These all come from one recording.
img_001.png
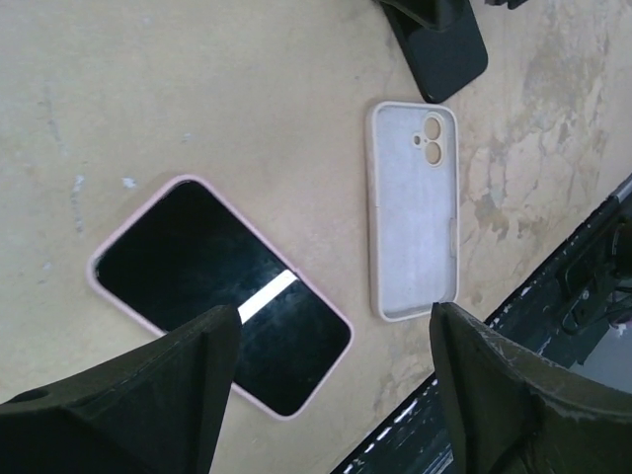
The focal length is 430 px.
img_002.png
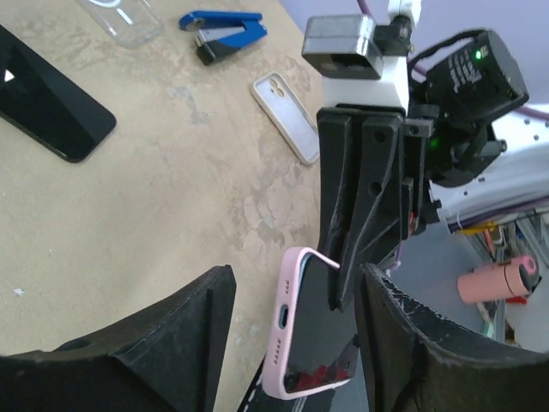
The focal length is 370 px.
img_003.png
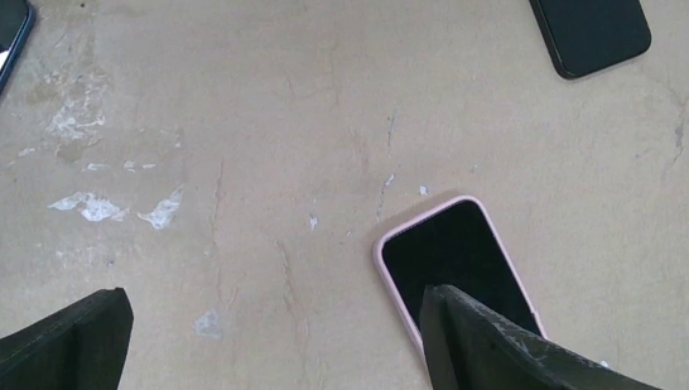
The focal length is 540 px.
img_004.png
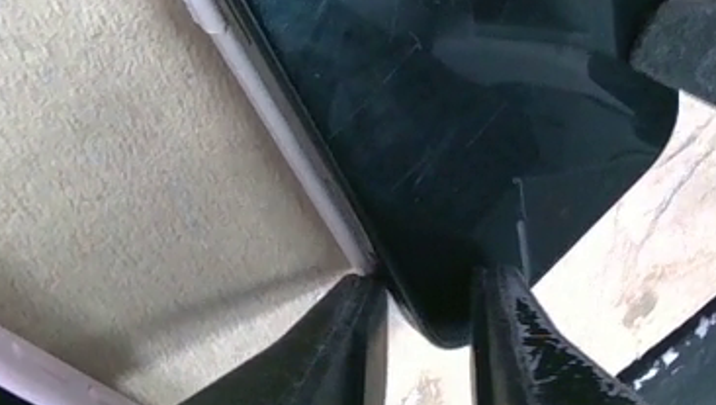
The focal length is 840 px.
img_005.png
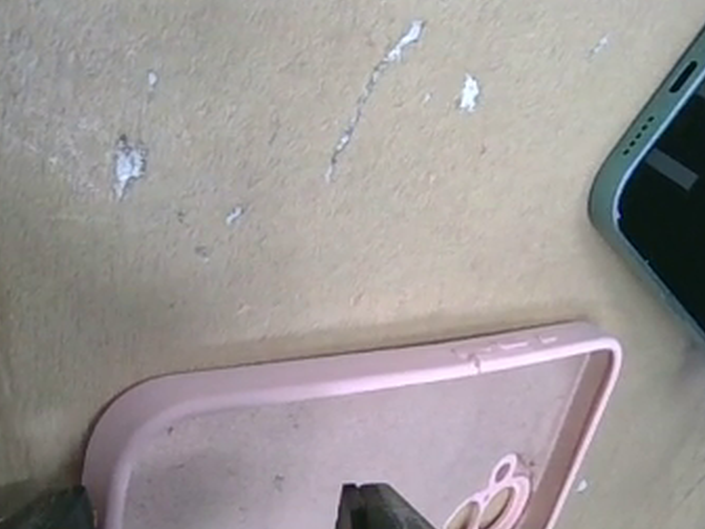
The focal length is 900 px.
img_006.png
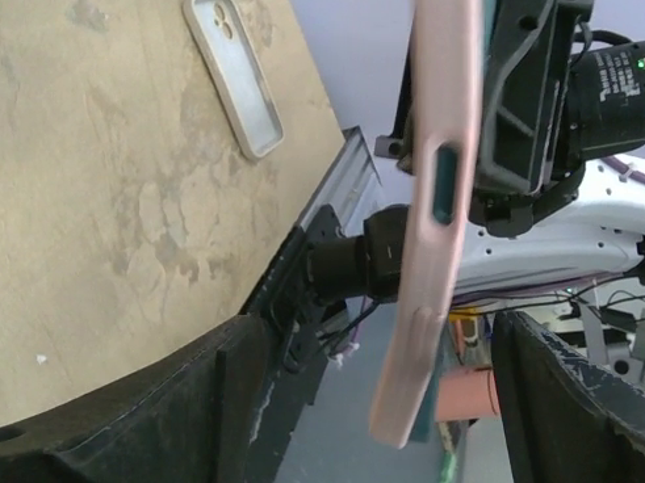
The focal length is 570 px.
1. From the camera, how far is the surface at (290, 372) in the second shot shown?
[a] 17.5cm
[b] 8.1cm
a
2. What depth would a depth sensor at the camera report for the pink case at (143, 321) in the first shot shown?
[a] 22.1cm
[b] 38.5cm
a
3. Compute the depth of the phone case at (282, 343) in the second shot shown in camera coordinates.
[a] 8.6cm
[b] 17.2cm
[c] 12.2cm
b
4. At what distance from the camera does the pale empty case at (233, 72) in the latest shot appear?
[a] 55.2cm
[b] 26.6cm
a
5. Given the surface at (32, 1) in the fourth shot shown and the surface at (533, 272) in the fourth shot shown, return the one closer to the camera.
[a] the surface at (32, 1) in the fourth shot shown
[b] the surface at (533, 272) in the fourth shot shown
a
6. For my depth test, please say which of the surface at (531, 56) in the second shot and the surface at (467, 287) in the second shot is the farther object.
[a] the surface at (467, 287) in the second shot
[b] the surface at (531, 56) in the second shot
a
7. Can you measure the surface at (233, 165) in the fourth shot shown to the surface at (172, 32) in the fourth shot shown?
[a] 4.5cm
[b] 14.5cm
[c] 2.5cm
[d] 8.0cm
c
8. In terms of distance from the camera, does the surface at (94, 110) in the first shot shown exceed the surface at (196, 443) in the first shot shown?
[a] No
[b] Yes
b
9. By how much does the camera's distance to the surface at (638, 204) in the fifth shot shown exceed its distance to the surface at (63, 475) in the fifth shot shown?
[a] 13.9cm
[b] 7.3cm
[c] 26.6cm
b
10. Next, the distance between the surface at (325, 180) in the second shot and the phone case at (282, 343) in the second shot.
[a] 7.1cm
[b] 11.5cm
b
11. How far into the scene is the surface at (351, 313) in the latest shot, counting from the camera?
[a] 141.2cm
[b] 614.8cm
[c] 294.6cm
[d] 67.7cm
d
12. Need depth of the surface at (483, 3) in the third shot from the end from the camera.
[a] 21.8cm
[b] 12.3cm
b
